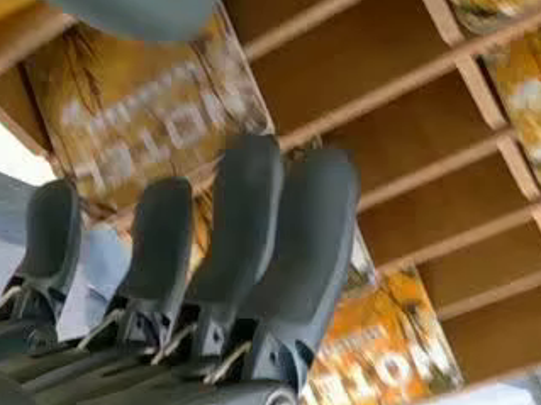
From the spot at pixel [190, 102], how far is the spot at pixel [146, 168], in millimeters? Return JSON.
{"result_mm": 19}

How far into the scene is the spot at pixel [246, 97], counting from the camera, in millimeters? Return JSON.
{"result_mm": 168}

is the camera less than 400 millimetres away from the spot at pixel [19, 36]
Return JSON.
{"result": true}

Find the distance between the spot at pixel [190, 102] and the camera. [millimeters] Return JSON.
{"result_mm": 171}

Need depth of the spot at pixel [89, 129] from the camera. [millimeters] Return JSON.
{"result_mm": 178}

